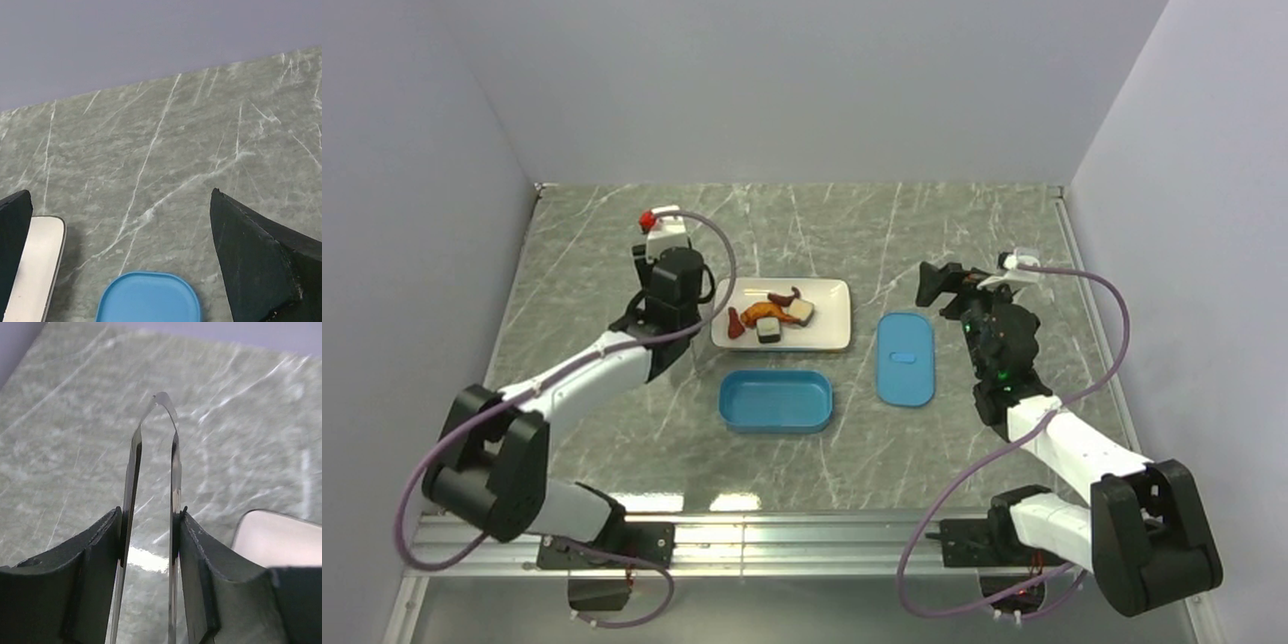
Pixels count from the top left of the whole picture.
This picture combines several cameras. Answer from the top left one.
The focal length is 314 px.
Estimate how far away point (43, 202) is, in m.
0.443
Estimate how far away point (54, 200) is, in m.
0.439
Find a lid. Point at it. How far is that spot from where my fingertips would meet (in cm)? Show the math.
Where the fingertips would meet: pixel (118, 199), depth ≈ 14.9 cm
Lid: pixel (147, 312), depth ≈ 29.9 cm
Ahead = object depth − fingertip depth = 29.9 − 14.9 = 15.0 cm
Right of the fingertips ≈ 2.2 cm
Down from the fingertips ≈ 12.8 cm
Straight-line distance = √(ahead² + right² + down²) = √(15.0² + 2.2² + 12.8²) = 19.8 cm
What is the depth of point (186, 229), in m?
0.349
